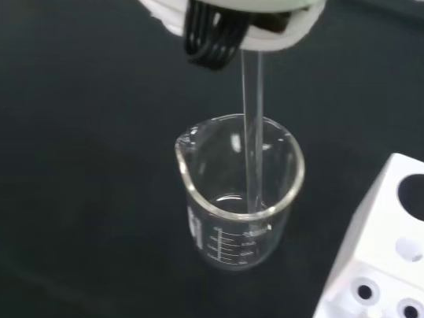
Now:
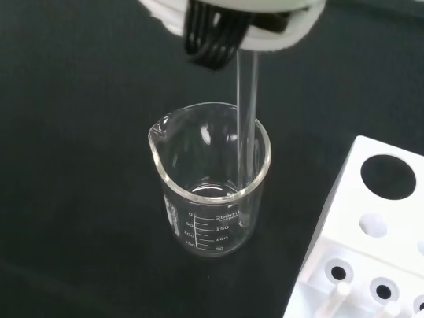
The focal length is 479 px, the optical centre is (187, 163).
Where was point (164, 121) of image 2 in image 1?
[193, 132]
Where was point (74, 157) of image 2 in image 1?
[96, 160]
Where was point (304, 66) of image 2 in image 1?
[333, 74]
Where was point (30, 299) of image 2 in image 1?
[48, 305]
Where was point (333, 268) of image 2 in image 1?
[360, 287]
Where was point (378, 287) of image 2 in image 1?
[406, 309]
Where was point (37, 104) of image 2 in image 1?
[60, 104]
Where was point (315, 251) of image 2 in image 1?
[345, 272]
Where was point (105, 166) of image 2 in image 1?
[127, 171]
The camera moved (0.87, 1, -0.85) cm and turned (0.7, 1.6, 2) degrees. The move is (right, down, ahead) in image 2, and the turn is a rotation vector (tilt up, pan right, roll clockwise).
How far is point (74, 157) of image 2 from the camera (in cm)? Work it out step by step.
In image 1: (96, 160)
Lens distortion: small
Without the rotation = (96, 160) rotated by (-0.7, -1.6, -2) degrees = (82, 169)
Disparity in y = 169 - 157 = 12 px
Pixels from centre = 169 - 163 = 6 px
Depth = (focal length * move down - pixels from centre * move ahead) / disparity = (479 * 1 - 6 * (-0.85)) / 12 = (479 - (-5.1)) / 12 = 484.1 / 12 = 40.3 cm
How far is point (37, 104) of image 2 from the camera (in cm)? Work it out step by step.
In image 1: (60, 104)
Lens distortion: small
Without the rotation = (60, 104) rotated by (-0.7, -1.6, -2) degrees = (44, 114)
Disparity in y = 114 - 104 = 10 px
Pixels from centre = 114 - 163 = -49 px
Depth = (focal length * move down - pixels from centre * move ahead) / disparity = (479 * 1 - (-49) * (-0.85)) / 10 = (479 - 41.65) / 10 = 437.35 / 10 = 43.7 cm
